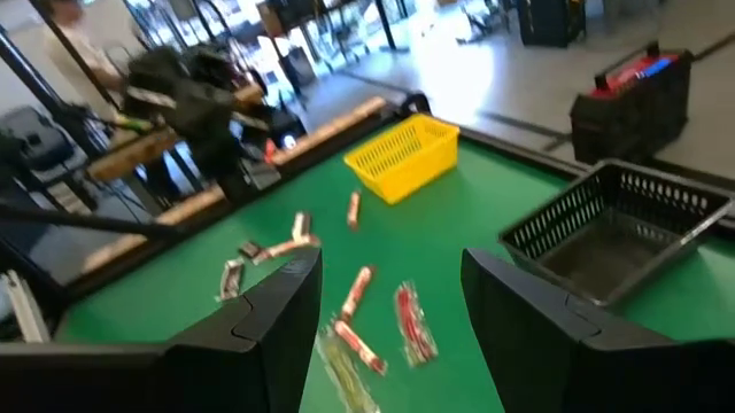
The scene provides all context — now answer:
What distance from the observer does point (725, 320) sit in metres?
0.274

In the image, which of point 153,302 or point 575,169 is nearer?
point 575,169

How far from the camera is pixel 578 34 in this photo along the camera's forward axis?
293.3 cm

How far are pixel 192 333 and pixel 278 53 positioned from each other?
13.649ft

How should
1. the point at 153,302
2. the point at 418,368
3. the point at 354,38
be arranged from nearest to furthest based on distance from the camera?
the point at 418,368 < the point at 153,302 < the point at 354,38

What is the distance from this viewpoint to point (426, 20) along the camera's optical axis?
4.491m

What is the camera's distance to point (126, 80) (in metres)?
0.444

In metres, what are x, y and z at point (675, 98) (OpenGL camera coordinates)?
(1.301, 0.454, -1.550)

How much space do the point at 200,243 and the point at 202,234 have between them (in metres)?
0.031

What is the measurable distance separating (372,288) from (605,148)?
1459 millimetres

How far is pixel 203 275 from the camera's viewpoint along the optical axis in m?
0.570

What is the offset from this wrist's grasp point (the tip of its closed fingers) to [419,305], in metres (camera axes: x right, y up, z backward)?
(0.044, -0.084, -0.274)

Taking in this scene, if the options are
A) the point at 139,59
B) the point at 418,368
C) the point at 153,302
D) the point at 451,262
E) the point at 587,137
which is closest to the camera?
the point at 418,368

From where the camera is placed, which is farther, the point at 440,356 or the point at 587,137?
the point at 587,137

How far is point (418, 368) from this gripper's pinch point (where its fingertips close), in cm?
25.6

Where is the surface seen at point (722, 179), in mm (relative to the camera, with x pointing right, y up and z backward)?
(1332, 98, -1378)

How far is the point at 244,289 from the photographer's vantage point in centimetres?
50.7

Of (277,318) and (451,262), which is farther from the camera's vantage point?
(451,262)

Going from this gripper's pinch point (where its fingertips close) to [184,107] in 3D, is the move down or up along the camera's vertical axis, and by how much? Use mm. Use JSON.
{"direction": "up", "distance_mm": 138}

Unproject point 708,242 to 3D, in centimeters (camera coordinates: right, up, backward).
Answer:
(29.9, -3.2, -32.3)

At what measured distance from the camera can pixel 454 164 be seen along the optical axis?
0.559 meters

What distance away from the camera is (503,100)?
2481mm

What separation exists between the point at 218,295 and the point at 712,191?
55.4cm

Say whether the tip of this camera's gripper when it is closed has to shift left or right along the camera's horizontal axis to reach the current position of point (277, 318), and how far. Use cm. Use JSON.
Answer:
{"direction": "left", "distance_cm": 2.6}

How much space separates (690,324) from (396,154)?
42.9cm

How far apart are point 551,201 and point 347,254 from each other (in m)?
0.253

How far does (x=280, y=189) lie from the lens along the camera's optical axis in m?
0.718
